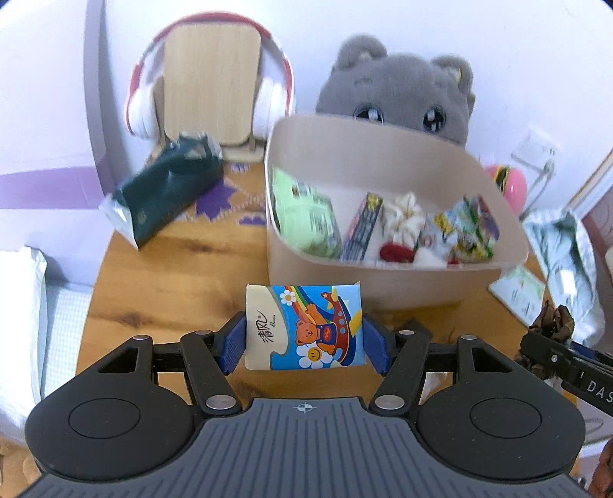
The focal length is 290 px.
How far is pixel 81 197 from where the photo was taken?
0.378 metres

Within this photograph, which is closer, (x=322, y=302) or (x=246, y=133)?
(x=322, y=302)

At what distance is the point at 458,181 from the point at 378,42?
22.9 centimetres

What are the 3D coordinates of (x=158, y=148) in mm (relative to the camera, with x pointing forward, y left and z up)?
(383, 228, 153)

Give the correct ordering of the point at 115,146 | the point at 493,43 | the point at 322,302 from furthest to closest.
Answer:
the point at 115,146, the point at 493,43, the point at 322,302

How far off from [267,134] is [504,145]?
1.560ft

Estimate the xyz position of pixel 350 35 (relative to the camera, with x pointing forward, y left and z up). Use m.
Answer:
(0.317, -0.061, 0.294)

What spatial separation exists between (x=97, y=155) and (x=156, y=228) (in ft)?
0.639

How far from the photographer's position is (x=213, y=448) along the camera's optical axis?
0.044 meters

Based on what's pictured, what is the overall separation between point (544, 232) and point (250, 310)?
29.77 inches

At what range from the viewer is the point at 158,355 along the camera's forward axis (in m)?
0.085

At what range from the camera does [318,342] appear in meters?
0.131

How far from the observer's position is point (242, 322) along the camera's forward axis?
12.6cm

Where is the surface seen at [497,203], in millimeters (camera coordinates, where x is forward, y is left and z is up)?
(314, -251, 58)

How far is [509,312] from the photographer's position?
1.155 feet

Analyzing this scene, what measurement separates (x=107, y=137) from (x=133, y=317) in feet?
1.138

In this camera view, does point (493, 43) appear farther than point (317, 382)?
Yes

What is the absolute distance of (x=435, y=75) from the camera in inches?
12.88

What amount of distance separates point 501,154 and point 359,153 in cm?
37.8

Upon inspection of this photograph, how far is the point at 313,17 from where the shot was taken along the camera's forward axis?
293 millimetres

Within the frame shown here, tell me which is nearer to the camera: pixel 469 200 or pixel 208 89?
pixel 208 89

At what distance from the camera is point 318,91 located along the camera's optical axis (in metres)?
0.390

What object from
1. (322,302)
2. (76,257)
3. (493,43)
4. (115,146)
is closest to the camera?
(322,302)
